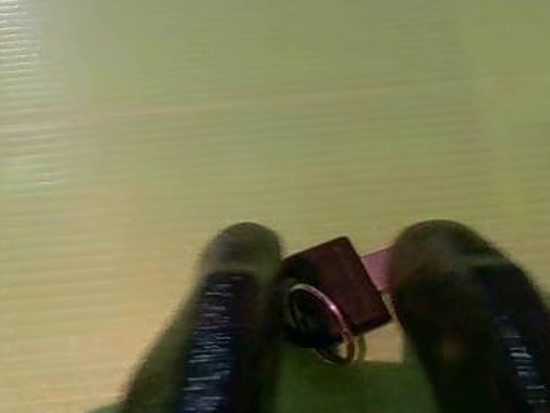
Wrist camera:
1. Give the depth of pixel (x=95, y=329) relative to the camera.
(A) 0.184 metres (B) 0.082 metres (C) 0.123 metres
(C) 0.123 metres
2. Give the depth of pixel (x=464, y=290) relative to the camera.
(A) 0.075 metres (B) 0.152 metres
(A) 0.075 metres
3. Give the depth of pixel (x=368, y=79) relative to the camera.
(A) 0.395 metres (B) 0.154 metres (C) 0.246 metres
(B) 0.154 metres
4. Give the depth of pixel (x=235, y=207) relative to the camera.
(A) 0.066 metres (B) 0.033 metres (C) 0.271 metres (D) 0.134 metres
(D) 0.134 metres
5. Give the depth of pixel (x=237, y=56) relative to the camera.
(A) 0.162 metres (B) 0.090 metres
(A) 0.162 metres
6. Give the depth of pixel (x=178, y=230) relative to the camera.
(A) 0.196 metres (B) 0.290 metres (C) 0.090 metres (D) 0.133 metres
(D) 0.133 metres
